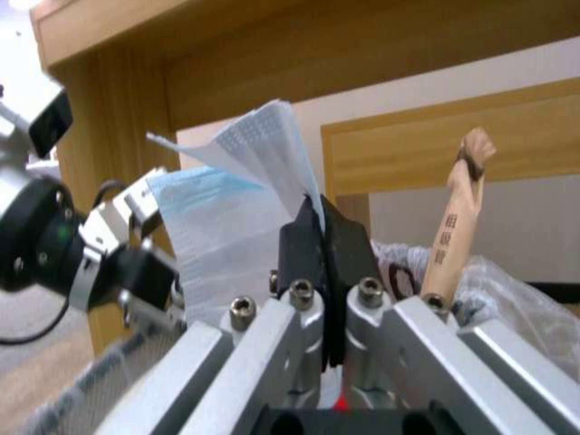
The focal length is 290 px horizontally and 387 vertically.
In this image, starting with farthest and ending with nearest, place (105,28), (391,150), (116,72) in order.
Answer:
(116,72)
(105,28)
(391,150)

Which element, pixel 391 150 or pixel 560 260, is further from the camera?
pixel 560 260

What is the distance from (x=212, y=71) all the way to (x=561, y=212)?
113.5 centimetres

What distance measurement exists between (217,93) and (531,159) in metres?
0.840

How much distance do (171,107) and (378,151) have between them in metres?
0.834

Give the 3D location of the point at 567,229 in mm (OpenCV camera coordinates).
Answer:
(843, 31, 888)

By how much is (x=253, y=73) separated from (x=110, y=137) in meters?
0.442

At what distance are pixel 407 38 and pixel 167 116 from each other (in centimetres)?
79.3

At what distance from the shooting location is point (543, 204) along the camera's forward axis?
0.898m

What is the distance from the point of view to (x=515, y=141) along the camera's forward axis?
39.9cm

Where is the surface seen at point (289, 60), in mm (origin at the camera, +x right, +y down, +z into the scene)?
(-4, -341, 855)

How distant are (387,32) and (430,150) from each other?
0.416m

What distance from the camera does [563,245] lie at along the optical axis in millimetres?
898

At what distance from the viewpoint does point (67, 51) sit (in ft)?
2.339

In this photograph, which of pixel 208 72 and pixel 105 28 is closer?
pixel 105 28

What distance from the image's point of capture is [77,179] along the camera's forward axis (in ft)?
2.523

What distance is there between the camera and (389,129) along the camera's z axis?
456 mm

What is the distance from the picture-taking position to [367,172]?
1.591ft

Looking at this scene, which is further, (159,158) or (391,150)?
(159,158)

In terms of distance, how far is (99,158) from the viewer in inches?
32.32

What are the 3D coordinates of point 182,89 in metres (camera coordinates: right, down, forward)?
(-0.374, -0.331, 1.010)

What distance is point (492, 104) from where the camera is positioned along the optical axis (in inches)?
15.80

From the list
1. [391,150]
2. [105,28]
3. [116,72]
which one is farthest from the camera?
[116,72]
